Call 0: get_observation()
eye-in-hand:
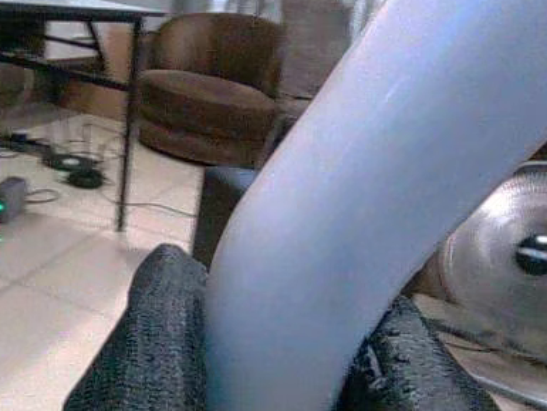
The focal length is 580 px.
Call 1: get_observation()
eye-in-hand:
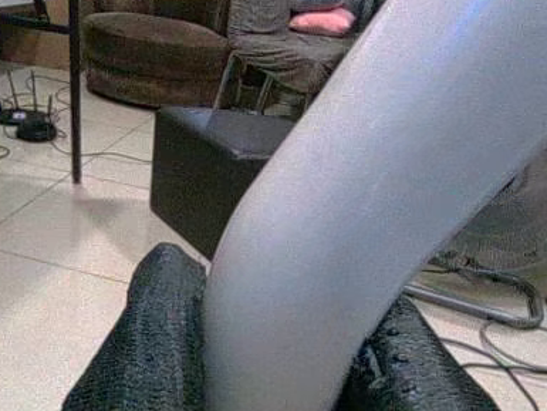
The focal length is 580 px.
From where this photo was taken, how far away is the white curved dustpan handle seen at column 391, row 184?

Roughly 6.4cm from the viewpoint.

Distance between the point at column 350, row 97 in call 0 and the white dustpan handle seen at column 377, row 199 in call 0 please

approx 1.3cm

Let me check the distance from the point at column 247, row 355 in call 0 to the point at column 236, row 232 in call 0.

Roughly 1.5cm in a straight line.

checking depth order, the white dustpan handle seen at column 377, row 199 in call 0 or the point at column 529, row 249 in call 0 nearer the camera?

The white dustpan handle seen at column 377, row 199 in call 0 sits closer.

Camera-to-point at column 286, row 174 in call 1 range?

Its depth is about 6.9cm.

